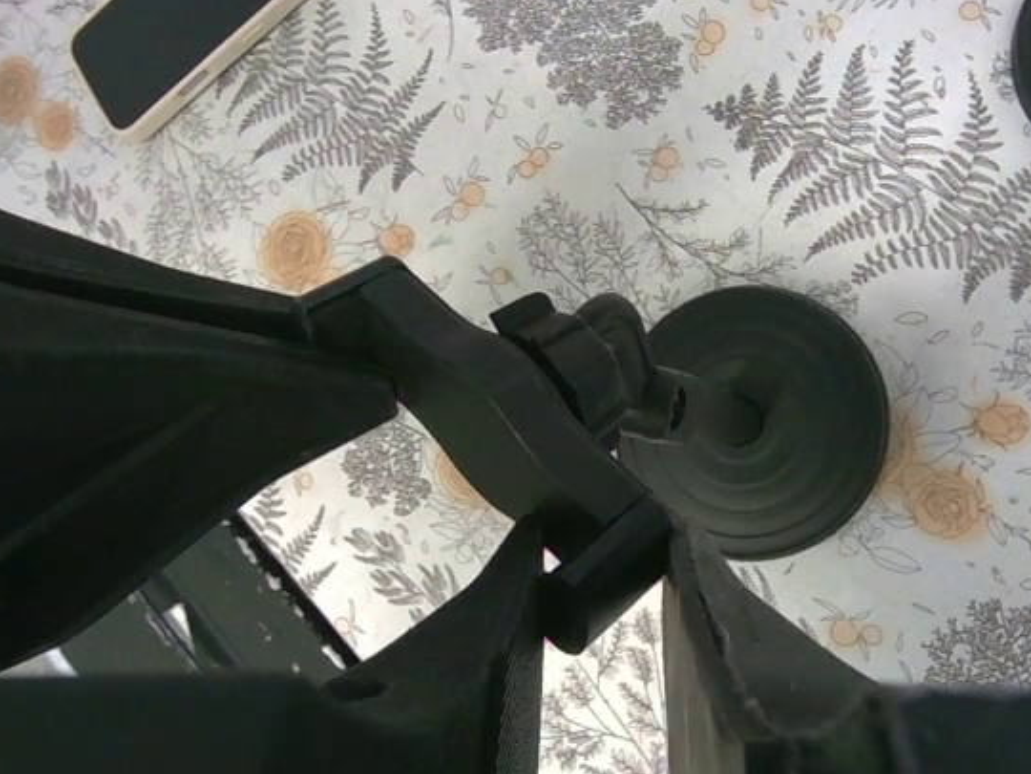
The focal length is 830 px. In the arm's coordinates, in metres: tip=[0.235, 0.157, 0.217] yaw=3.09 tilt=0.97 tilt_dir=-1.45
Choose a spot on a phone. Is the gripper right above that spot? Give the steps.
Phone: pixel (188, 16)
Going straight down, the gripper lands at: (610, 533)
Error right in the picture ≈ -0.279 m
Error up in the picture ≈ 0.254 m
Picture right, in the arm's axes = (cos(yaw), sin(yaw)) = (cos(3.09), sin(3.09)) = (-0.999, 0.052)
Picture up, in the arm's axes = (-sin(yaw), cos(yaw)) = (-0.052, -0.999)
Move = error right × picture right + error up × picture up = -0.279 × (-0.999, 0.052) + 0.254 × (-0.052, -0.999) = (0.266, -0.268) m
Target = tip + move = (0.235, 0.157) + (0.266, -0.268) = (0.501, -0.111) m
Length of the move = √(0.266² + (-0.268)²) = 0.378 m
Lined up (within 0.02 m)? 0.378 ≥ 0.02, so no
